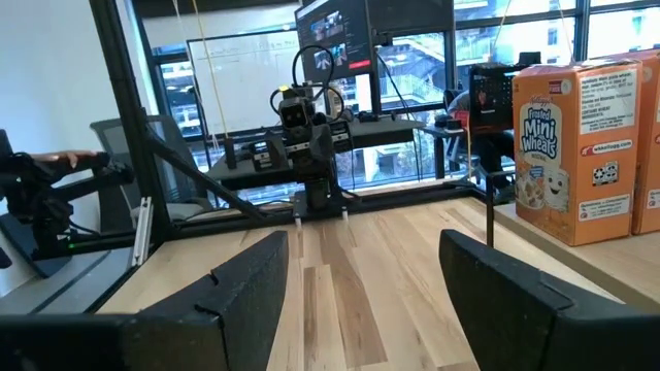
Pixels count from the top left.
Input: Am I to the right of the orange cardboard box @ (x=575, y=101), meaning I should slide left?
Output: No
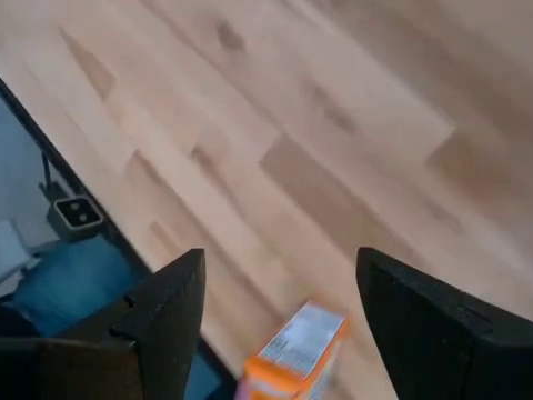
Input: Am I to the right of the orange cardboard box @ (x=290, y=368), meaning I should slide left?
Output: No
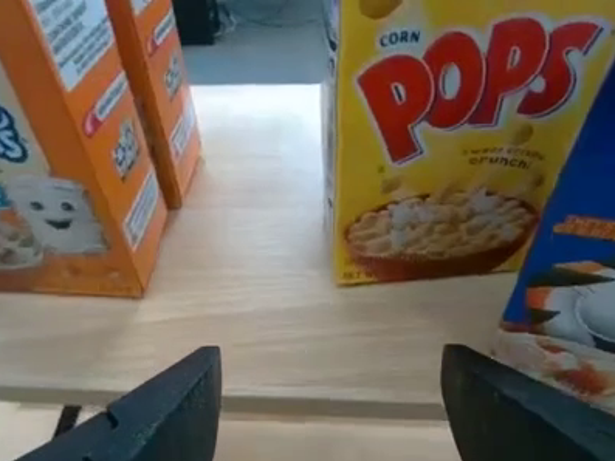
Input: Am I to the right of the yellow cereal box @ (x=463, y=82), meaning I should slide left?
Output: No
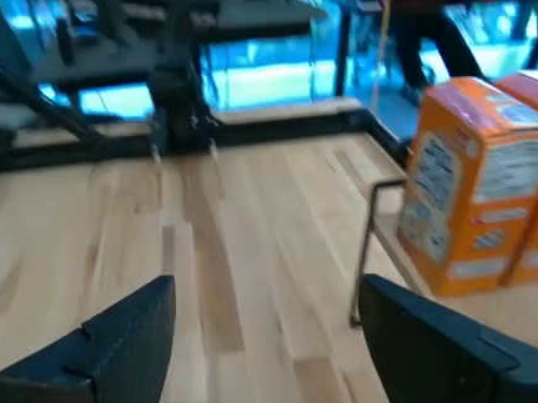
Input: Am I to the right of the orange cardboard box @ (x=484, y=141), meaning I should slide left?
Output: No
